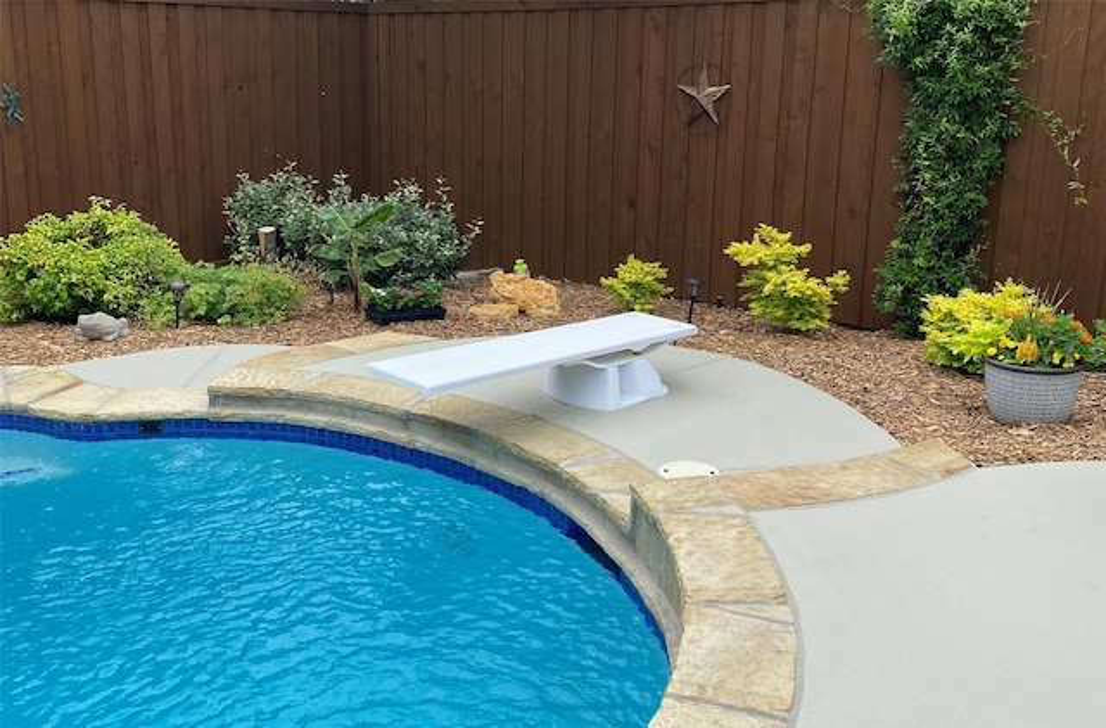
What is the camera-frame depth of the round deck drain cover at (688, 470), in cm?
445.7
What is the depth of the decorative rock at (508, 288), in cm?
774.2
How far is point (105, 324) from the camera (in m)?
6.695
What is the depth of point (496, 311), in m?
7.453
